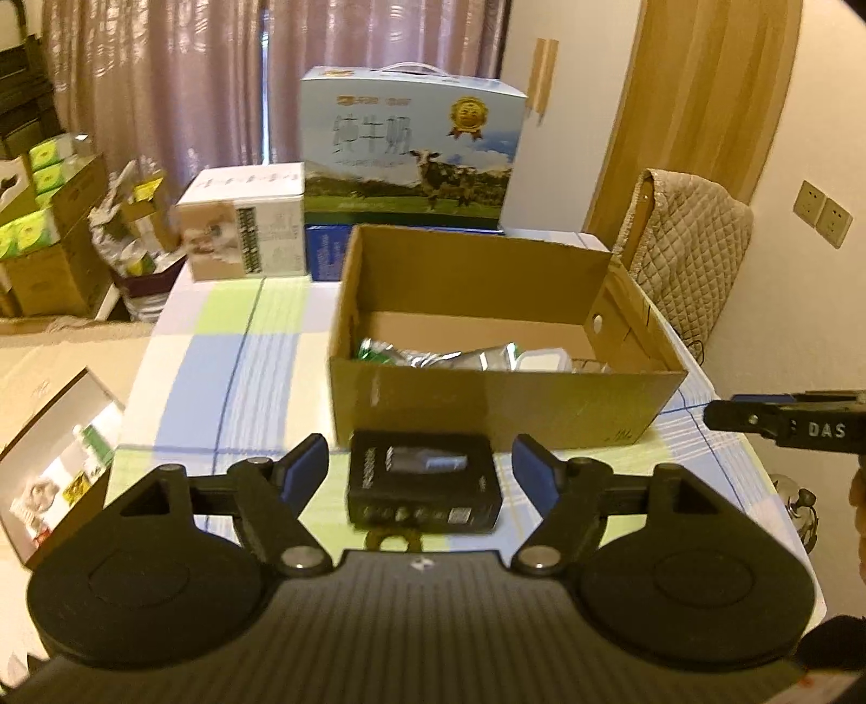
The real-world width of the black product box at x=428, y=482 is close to 12.4 centimeters.
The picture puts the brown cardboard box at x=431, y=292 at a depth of 51.7 centimeters.
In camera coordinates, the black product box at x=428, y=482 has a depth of 31.6 centimeters.
